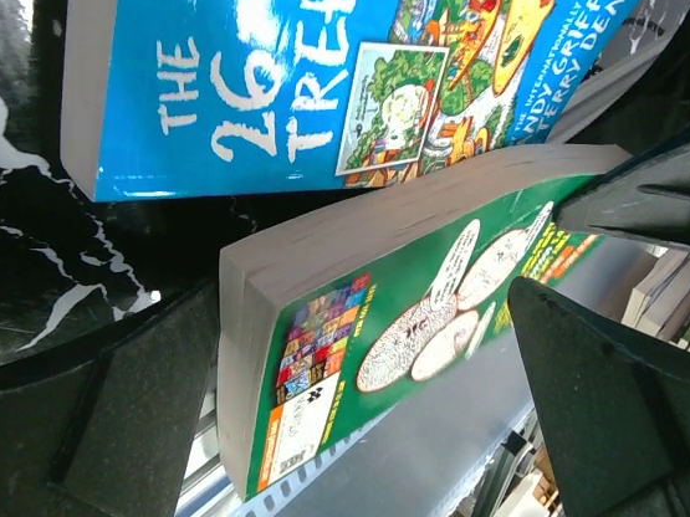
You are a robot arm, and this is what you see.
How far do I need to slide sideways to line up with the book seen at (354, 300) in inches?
Left 0.2 in
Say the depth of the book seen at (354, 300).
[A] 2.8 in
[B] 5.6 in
[B]
